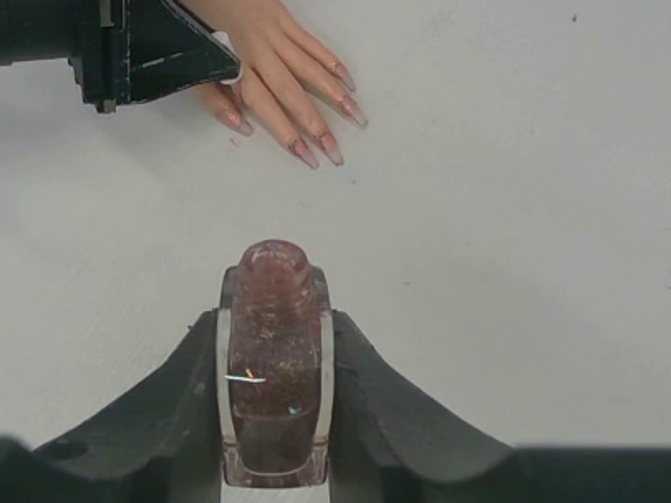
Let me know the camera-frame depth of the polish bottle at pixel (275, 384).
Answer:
around 0.110 meters
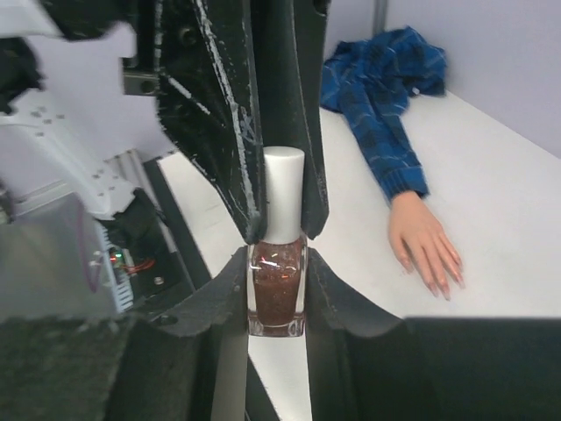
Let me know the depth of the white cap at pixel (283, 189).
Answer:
around 0.105 meters
